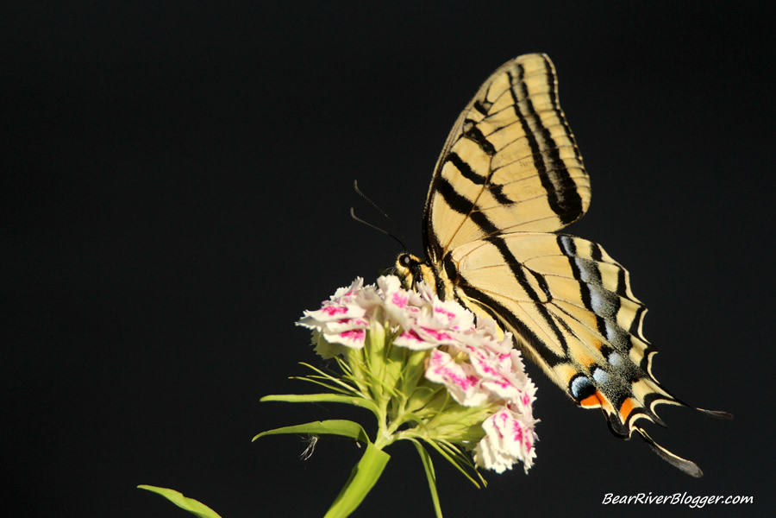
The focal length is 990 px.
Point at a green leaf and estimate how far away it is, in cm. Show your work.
Pixel: (324, 430)
Endpoints: (254, 437), (365, 430)
Apparent span = sqrt((365 - 254)^2 + (437 - 430)^2) = 111 px
Actual span: about 1.6 cm
Distance = focal length * actual span / apparent span = 990 * 1.6 / 111 = 14.3 cm
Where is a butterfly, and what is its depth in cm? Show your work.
Pixel: (533, 261)
Endpoints: (467, 105), (691, 475)
Apparent span = sqrt((691 - 467)^2 + (475 - 105)^2) = 433 px
Actual span: about 8.1 cm
Distance = focal length * actual span / apparent span = 990 * 8.1 / 433 = 18.5 cm
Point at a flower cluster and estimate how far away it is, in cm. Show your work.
Pixel: (441, 364)
Endpoints: (337, 290), (535, 437)
Apparent span = sqrt((535 - 337)^2 + (437 - 290)^2) = 247 px
Actual span: about 3.6 cm
Distance = focal length * actual span / apparent span = 990 * 3.6 / 247 = 14.4 cm
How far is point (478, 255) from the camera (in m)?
0.191
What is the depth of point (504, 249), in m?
0.192
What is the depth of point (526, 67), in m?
0.177
